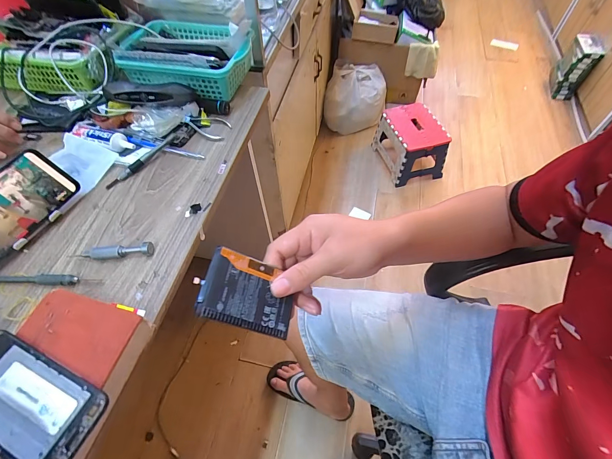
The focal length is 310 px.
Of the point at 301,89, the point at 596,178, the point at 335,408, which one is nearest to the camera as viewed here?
the point at 596,178

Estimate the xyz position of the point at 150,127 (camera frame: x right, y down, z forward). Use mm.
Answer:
(-254, -166, 511)

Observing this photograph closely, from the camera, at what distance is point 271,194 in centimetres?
100.8

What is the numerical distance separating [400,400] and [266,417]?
0.607 m

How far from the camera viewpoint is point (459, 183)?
4.991 ft

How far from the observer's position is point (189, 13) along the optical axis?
0.634 m

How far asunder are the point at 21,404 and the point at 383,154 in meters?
1.430

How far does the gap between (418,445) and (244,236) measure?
2.740 feet

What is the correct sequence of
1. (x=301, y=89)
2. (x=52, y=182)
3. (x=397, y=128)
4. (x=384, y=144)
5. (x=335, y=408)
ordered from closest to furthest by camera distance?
(x=52, y=182), (x=335, y=408), (x=301, y=89), (x=397, y=128), (x=384, y=144)

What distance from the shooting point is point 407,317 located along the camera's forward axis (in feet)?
1.621

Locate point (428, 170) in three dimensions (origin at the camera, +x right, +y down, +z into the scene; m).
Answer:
(0.533, -0.257, 1.366)

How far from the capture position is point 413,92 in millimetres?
1615

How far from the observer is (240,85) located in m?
0.594

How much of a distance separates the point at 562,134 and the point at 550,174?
1710 mm

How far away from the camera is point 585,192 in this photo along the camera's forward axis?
0.969 feet

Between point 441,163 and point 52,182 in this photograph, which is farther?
point 441,163

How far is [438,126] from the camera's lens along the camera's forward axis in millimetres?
1313

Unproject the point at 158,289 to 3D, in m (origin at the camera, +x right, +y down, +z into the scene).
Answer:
(-0.179, 0.073, 0.380)

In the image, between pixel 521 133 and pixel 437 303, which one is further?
pixel 521 133

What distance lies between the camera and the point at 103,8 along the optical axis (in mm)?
609

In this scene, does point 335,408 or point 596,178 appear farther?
point 335,408

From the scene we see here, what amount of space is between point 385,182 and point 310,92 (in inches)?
19.76

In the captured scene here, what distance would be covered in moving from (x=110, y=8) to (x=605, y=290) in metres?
0.873
